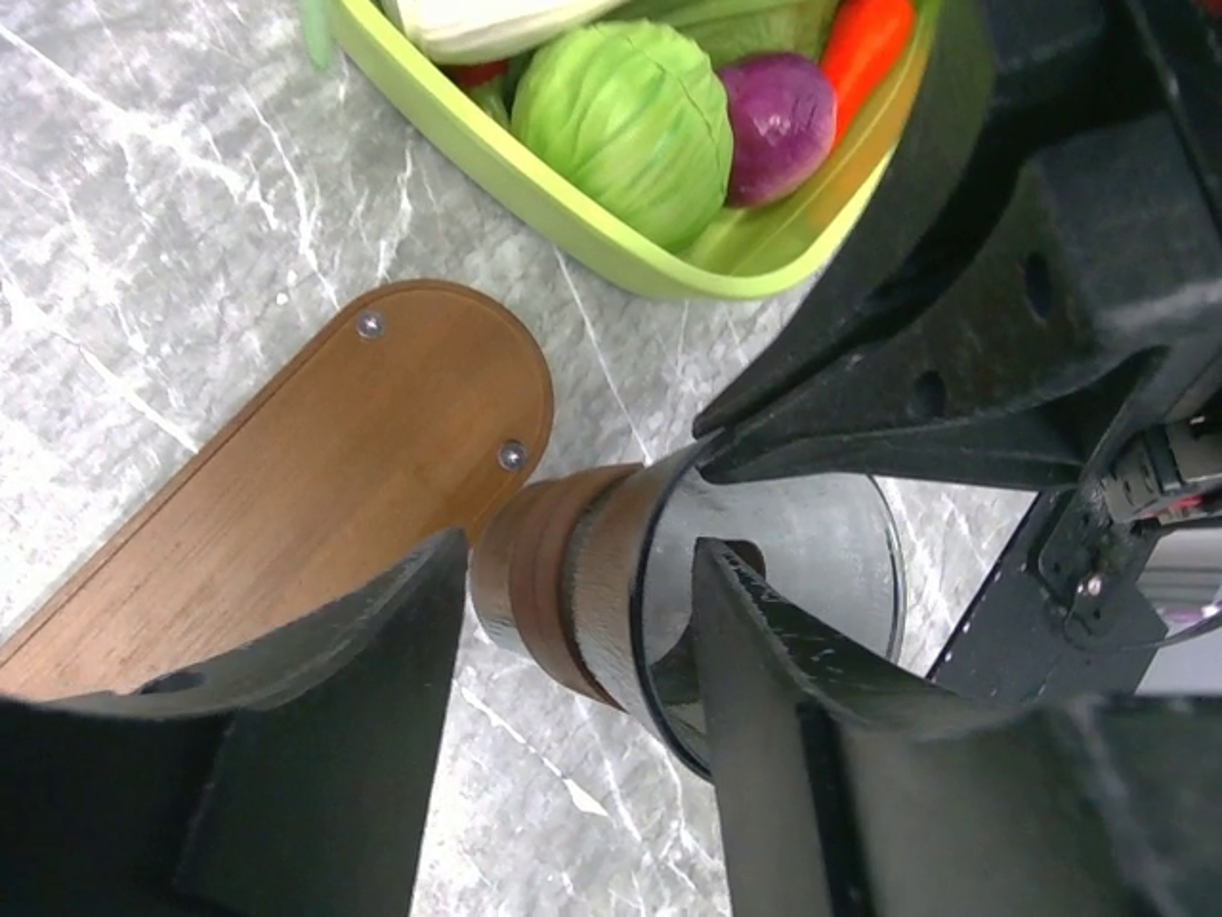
<question>For this image, determine the depth of the carrot at [871, 29]. (in inches)</question>
<answer>15.5</answer>
<question>The round cabbage at [621, 100] — how wide is it in reality? (in inches)</question>
<answer>3.4</answer>
<question>Checking: how far is the round cabbage at [621, 100] from my camera right now? (in inches)</question>
<answer>10.6</answer>
<question>Distance from the round cabbage at [621, 100] to the carrot at [871, 29]? (in inches)</question>
<answer>8.3</answer>
